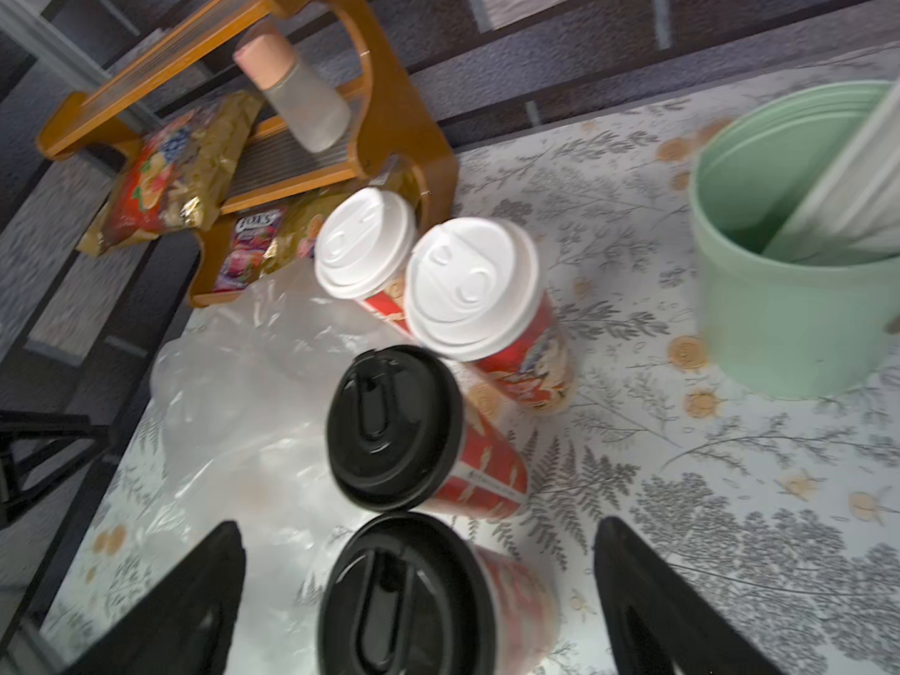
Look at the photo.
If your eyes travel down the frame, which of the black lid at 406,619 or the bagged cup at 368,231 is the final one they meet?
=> the black lid
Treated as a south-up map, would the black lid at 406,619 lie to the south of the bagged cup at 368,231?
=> no
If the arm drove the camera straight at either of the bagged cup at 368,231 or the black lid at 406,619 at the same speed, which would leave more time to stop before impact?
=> the bagged cup
